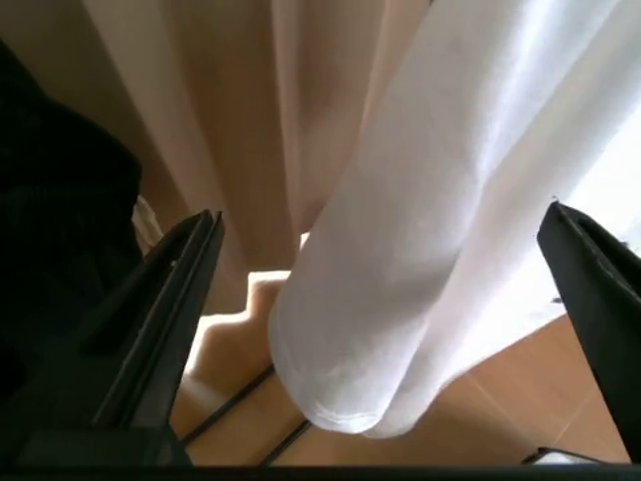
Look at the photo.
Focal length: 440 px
- Is pixel (542,369) less than 60 centimeters out from the lens? True or false?
- false
- Taking 150 centimeters as the threshold, is pixel (198,408) beyond it from the camera? True or false?
- false
- Find the depth of pixel (231,206). Use a full sentence.
- In camera coordinates, pixel (231,206) has a depth of 86.2 centimeters.
- How far from the camera would you say pixel (577,440) is? Use a full sentence.
- The camera depth at pixel (577,440) is 105.2 centimeters.
